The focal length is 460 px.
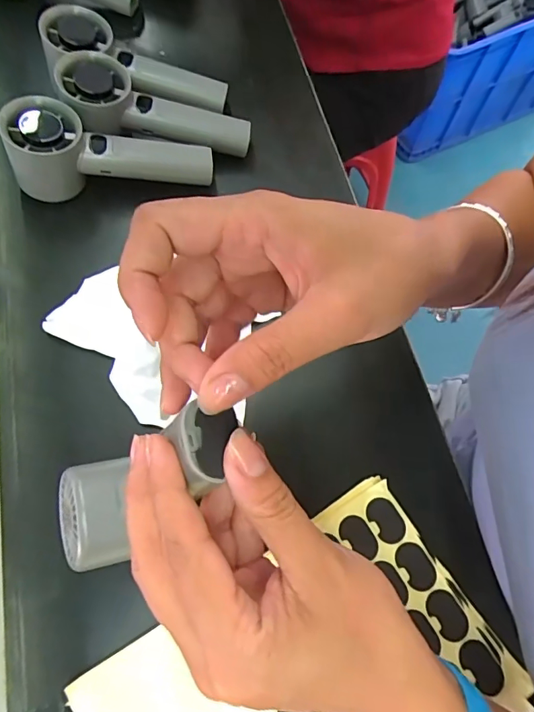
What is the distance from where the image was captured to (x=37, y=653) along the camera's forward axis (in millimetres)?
270

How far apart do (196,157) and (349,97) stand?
0.402 m

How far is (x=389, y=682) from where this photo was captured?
0.161m

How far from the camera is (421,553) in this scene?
30.3 centimetres

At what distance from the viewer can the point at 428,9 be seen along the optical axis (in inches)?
24.65

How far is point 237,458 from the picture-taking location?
0.166m

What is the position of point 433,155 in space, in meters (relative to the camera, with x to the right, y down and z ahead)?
(0.500, -0.602, 1.392)

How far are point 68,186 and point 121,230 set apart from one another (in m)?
0.052

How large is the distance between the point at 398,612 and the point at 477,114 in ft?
4.989

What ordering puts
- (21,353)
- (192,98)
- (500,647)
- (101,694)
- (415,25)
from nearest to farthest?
(101,694), (500,647), (21,353), (192,98), (415,25)

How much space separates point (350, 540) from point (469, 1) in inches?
68.18

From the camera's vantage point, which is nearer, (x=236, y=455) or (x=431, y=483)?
(x=236, y=455)

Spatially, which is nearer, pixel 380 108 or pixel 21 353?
pixel 21 353

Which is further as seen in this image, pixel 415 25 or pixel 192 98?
pixel 415 25

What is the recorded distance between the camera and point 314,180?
16.78 inches

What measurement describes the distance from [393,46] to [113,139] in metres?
0.488

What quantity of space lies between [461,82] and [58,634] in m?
1.389

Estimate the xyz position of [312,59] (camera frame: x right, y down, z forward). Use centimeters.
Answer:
(6.5, -42.6, 66.2)

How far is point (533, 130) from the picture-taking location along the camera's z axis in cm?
158.5

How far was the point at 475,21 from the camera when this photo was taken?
1416mm

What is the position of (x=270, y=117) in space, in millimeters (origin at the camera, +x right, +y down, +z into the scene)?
(3, -227, 439)

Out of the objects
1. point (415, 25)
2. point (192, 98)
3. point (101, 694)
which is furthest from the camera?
point (415, 25)

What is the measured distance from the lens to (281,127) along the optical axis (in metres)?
0.438
